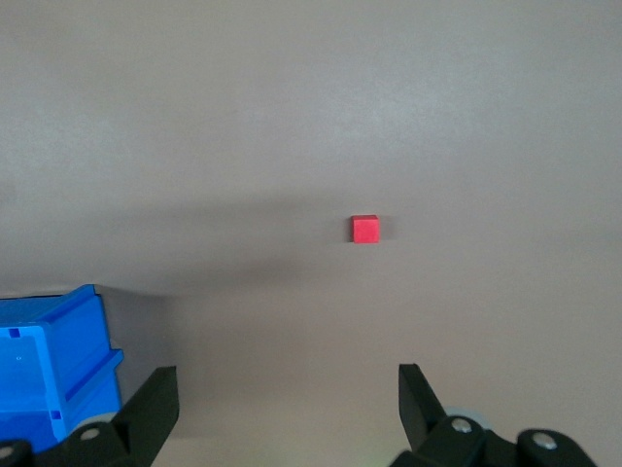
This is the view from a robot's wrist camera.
How far does the camera sit from the spot at 225,377?
626 mm

How far does the camera sit from the spot at 178,156?
548 mm

How far does the camera sit from the spot at 96,319?
586 mm

How far does the camera sit from the spot at 486,416?
620 mm

